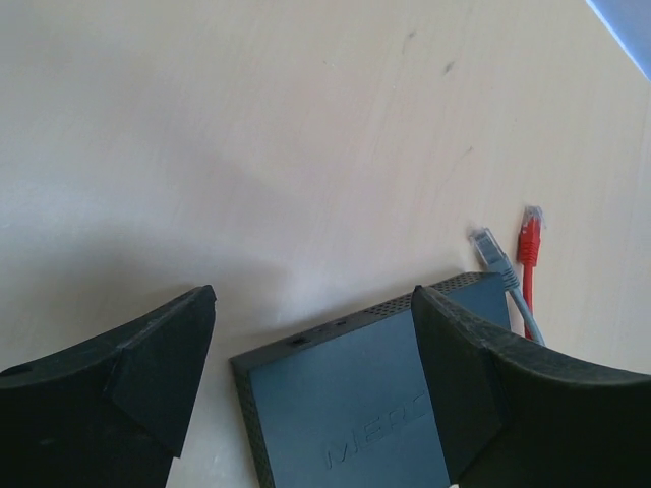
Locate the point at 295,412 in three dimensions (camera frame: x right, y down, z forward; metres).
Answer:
(-0.014, 0.067, 0.164)

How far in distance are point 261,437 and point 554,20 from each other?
36.7 centimetres

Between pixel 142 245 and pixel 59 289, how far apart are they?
3.3 centimetres

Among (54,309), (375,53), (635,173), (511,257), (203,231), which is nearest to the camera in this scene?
(54,309)

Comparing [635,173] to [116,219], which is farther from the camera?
[635,173]

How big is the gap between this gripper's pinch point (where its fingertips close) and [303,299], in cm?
4.7

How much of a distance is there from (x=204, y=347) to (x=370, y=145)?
0.456 ft

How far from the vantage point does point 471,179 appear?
0.849 feet

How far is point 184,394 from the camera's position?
0.385ft

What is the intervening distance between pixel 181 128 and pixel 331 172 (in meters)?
0.075

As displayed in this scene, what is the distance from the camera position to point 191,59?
0.173 meters

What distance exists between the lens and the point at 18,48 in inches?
5.63

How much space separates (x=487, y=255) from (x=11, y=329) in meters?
0.243

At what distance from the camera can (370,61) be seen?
22.2 centimetres

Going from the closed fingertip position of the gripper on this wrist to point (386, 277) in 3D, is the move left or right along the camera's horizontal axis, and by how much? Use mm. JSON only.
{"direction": "right", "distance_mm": 38}

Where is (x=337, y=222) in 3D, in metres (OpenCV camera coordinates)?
(0.005, -0.014, 0.207)

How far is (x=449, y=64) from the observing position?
25.3cm

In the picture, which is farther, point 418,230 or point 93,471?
point 418,230

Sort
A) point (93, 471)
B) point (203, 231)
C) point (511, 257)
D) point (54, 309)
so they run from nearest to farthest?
1. point (93, 471)
2. point (54, 309)
3. point (203, 231)
4. point (511, 257)

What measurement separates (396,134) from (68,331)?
0.610 ft

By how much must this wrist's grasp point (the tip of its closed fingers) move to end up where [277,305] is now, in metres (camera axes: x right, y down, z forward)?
(-0.018, 0.010, 0.039)

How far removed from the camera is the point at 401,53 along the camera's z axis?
233 millimetres

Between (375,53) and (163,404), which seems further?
(375,53)

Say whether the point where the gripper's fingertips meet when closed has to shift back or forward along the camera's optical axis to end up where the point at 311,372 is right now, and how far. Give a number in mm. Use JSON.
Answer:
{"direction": "forward", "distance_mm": 19}

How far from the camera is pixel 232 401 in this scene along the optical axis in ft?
0.576

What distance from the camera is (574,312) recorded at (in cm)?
31.1

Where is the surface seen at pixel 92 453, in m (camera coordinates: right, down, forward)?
(-0.044, 0.038, 0.073)
